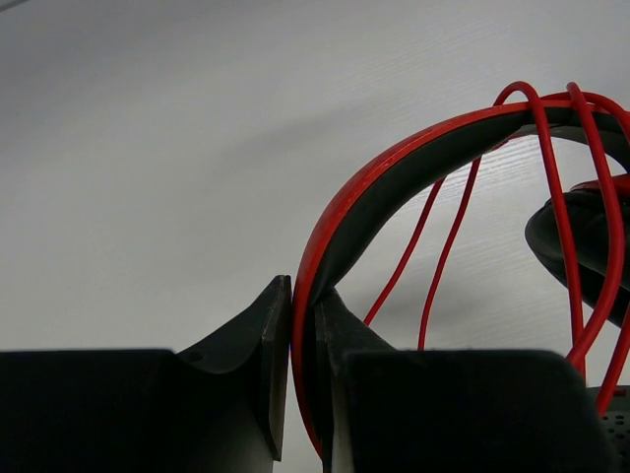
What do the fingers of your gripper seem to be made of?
Black plastic or rubber
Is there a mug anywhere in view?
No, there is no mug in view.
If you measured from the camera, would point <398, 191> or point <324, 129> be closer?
Point <398, 191>.
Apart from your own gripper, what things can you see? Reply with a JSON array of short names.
["red-and-black headband", "thin red cords", "dark padded piece with red trim", "pale grey surface"]
